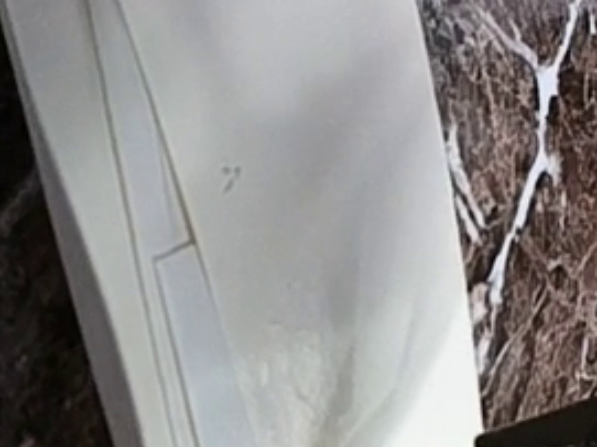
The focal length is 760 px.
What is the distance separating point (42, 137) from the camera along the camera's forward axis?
0.107 metres

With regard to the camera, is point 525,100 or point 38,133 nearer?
point 38,133

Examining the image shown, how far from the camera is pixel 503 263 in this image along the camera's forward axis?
8.33 inches

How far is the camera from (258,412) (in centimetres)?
13.5

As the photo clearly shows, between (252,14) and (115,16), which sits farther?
(252,14)

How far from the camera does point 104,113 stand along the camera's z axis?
0.374 ft

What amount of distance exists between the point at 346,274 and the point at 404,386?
3.4cm

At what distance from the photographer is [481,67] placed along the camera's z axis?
207 mm

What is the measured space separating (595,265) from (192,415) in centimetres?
19.2

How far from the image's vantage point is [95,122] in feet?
0.370

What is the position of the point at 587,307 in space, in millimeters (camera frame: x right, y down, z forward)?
(105, 28, 260)

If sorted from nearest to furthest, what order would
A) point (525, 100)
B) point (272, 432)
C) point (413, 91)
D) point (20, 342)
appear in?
point (20, 342), point (272, 432), point (413, 91), point (525, 100)

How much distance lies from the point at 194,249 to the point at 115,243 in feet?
0.052

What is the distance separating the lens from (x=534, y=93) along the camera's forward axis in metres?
0.230

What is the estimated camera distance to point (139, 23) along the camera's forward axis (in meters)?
0.120

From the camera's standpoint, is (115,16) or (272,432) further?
(272,432)

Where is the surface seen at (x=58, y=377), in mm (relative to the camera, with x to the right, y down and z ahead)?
(-37, 24, 111)

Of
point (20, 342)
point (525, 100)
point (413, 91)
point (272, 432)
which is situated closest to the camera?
point (20, 342)

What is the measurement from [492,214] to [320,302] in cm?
8.0

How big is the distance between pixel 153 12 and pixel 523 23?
145 millimetres

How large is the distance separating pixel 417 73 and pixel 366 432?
0.084m

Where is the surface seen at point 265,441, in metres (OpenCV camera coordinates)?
(-0.006, 0.040, 0.136)

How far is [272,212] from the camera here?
0.459ft
